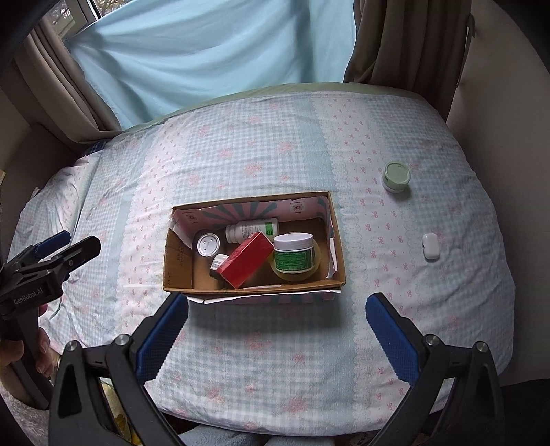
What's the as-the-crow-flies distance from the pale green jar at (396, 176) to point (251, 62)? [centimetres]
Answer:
Approximately 81.0 cm.
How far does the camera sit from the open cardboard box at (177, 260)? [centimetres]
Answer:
Approximately 39.2 cm.
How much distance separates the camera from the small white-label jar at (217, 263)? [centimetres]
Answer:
Approximately 39.2 cm.
